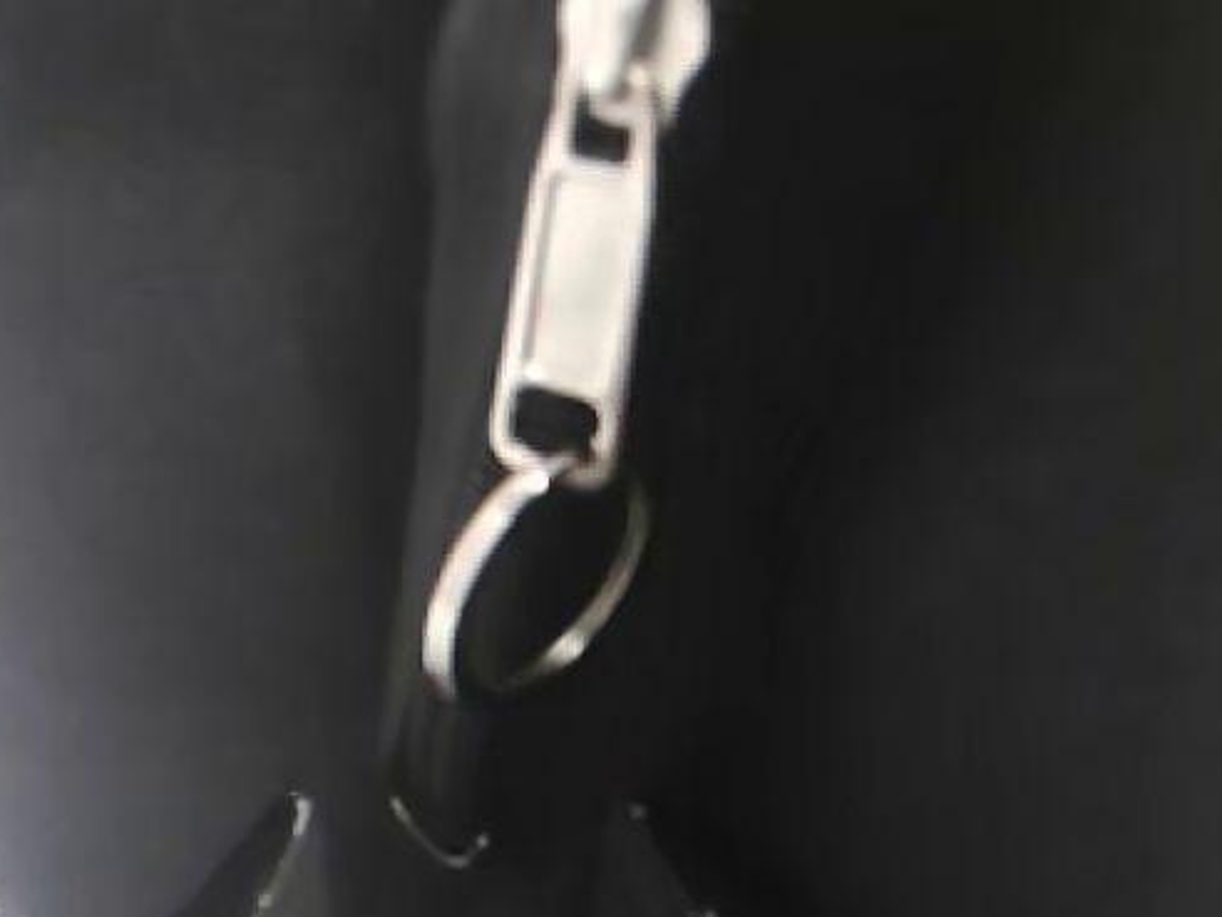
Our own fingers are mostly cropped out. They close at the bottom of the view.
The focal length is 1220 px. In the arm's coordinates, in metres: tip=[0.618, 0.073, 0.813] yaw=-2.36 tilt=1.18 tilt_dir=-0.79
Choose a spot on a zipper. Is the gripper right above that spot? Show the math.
Zipper: at (552, 371)
Where the gripper would land: (470, 894)
Gap right in the image: about 0.005 m
Gap up in the image: about 0.012 m
Image right, in the arm's axes = (cos(yaw), sin(yaw)) = (cos(-2.36), sin(-2.36)) = (-0.710, -0.704)
Image up, in the arm's axes = (-sin(yaw), cos(yaw)) = (0.704, -0.710)
Move = gap right * image right + gap up * image up = 0.005 * (-0.710, -0.704) + 0.012 * (0.704, -0.710) = (0.005, -0.012) m
Target = tip + move = (0.618, 0.073) + (0.005, -0.012) = (0.623, 0.061) m
Length of the move = sqrt(0.005^2 + (-0.012)^2) = 0.013 m
Lined up (within 0.02 m)? 0.013 < 0.02, so yes
